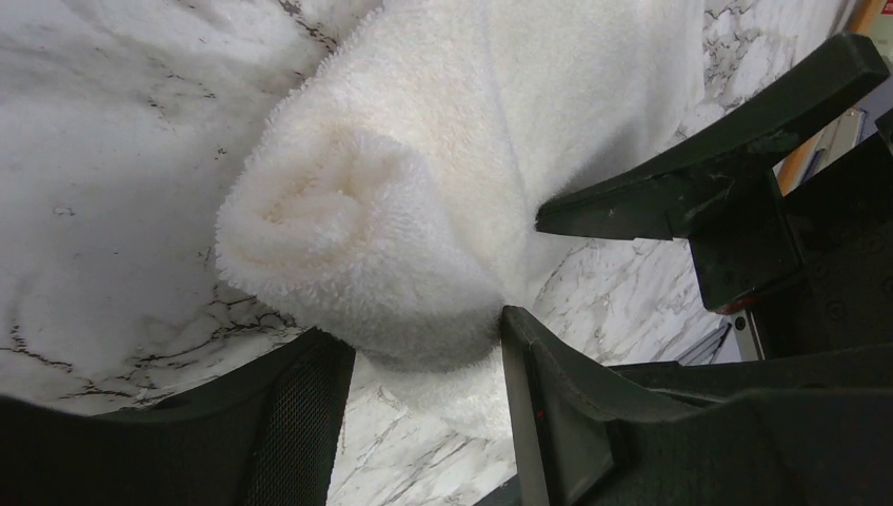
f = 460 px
Prompt: Can you confirm the jaws are lined up with the towel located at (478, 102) to within 0.03 m?
Response: No.

Prompt: How far does the towel lie from the point of view of this shot? Use m. Tell me briefly.
Response: Roughly 0.140 m.

